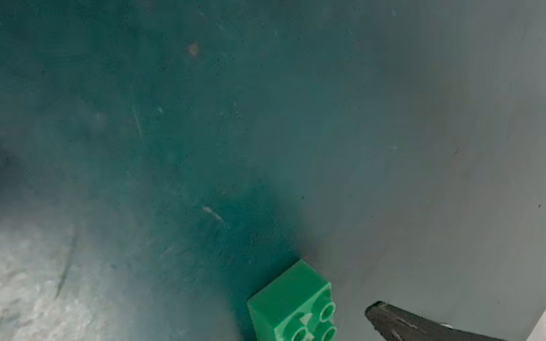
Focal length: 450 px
So which is further, the surface at 98,197 or the surface at 243,118?
=> surface at 243,118
The surface at 2,335 — depth (mm)? Leave out the unit.
=> 118
So how far is the surface at 393,113 from the surface at 89,247 (mm)? Leave out the unit.
=> 133
Tell me the distance between the camera and the surface at 89,247. Report lengths in mm. Leave out the unit.
=> 126
Looking at this photo, is the surface at 180,58 farther from the camera than the surface at 393,113? Return a boolean.
=> False
If you measured straight from the surface at 98,197 to the surface at 243,118 with a ruler, what would you get (mm)? Leave out the unit.
=> 49
quick q: the surface at 57,333 under 80 millimetres from the cam? Return a boolean.
=> False
Compute the norm of the vector from the surface at 2,335 to the surface at 180,58. Report lengths in mm. Leave out the unit.
=> 83
